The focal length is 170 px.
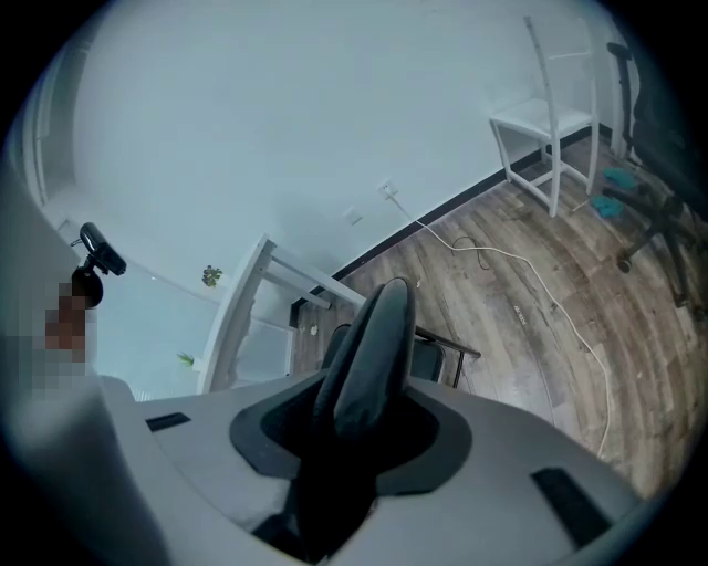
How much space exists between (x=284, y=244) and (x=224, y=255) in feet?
1.78

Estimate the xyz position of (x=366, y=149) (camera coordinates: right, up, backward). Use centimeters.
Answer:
(6.2, 67.3, -66.7)

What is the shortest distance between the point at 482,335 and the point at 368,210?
0.89 meters

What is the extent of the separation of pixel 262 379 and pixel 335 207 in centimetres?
141.2

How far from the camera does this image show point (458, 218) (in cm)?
87.9

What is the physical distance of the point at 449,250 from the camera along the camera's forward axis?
85.6cm

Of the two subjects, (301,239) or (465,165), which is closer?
(465,165)

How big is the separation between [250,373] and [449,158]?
6.449 ft

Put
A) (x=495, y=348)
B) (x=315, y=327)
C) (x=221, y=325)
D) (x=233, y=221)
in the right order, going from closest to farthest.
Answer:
(x=221, y=325), (x=495, y=348), (x=233, y=221), (x=315, y=327)

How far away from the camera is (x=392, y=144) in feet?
2.12

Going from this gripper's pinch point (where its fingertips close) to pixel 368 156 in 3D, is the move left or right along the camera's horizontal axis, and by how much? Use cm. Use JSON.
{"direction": "right", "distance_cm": 8.2}

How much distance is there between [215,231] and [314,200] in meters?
0.75

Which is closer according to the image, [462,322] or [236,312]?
[236,312]

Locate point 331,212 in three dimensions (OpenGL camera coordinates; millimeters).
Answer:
(-135, 458, -944)

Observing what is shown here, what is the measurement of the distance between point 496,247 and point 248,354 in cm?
181.5

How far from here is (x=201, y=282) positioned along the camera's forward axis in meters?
1.07

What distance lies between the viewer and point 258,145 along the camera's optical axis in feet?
1.93

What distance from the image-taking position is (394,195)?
869 millimetres

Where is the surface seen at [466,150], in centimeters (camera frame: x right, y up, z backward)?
(60.0, 73.8, -63.6)

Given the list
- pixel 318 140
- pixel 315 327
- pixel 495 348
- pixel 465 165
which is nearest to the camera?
pixel 495 348

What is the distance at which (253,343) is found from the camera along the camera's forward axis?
1256 millimetres

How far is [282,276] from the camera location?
137.3 centimetres

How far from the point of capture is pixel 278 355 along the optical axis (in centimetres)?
138.3

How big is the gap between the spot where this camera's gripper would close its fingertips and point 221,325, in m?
0.53

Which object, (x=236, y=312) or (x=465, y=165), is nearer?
(x=236, y=312)

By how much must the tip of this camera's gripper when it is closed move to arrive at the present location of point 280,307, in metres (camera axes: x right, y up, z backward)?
(-0.726, -0.137, -1.476)

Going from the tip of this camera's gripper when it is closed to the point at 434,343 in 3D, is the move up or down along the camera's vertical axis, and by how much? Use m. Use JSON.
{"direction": "down", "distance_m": 0.086}
